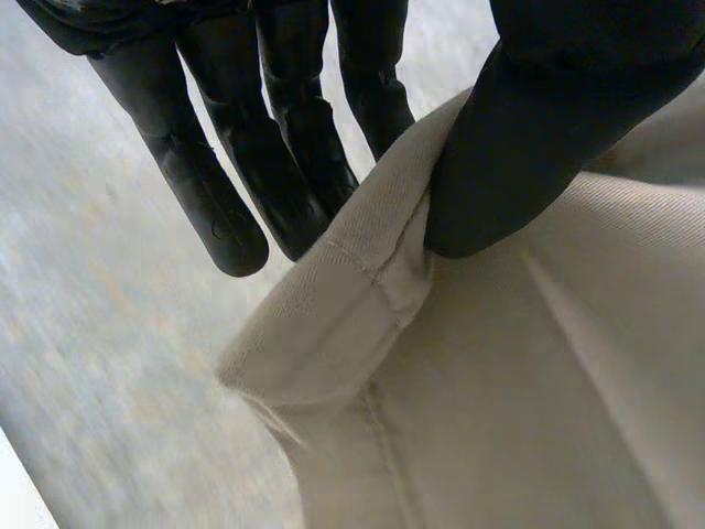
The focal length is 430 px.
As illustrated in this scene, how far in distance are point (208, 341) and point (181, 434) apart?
14.5 cm

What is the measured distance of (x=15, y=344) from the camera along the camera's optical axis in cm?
64.4

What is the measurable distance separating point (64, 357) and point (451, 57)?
87.0cm

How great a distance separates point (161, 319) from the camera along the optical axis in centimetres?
68.2

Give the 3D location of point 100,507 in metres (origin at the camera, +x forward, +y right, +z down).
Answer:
(0.621, -0.366, 0.347)

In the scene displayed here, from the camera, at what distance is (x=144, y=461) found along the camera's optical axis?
2.100 ft

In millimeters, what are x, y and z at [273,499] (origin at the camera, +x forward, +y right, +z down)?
(657, -122, 354)

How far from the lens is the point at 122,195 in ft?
2.329

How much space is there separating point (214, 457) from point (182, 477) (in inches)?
2.07

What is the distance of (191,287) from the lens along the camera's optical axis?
2.293ft

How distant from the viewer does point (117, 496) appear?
62.6 cm

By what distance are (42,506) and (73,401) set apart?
0.463 ft

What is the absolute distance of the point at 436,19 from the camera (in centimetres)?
87.4

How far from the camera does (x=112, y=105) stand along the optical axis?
28.98 inches

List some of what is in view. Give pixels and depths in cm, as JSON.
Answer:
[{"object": "grey floor", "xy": [100, 365], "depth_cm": 65.6}]
